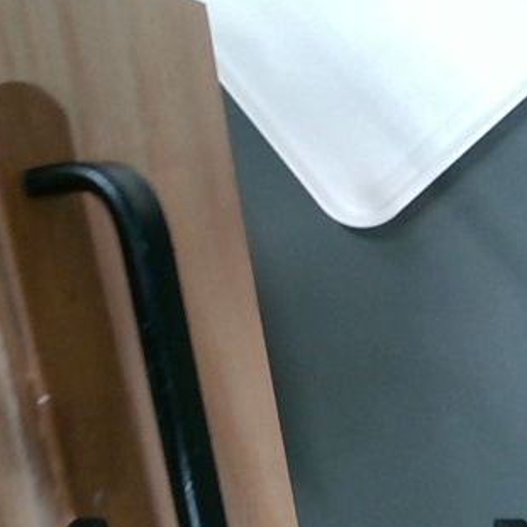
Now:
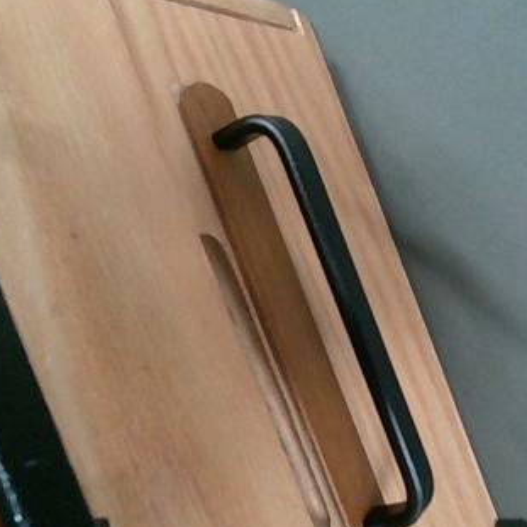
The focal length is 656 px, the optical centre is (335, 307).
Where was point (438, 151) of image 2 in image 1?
hidden
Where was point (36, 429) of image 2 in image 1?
on the gripper
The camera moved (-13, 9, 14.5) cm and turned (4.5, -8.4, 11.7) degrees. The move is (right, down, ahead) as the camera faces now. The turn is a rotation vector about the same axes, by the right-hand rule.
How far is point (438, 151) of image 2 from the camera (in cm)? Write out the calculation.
Same point in image 1: hidden, so can't triangulate
Estimated depth: about 35.2 cm
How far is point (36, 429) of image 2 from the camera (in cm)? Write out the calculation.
Same point in image 1: it moves with the camera, so can't triangulate
Estimated depth: about 10.6 cm
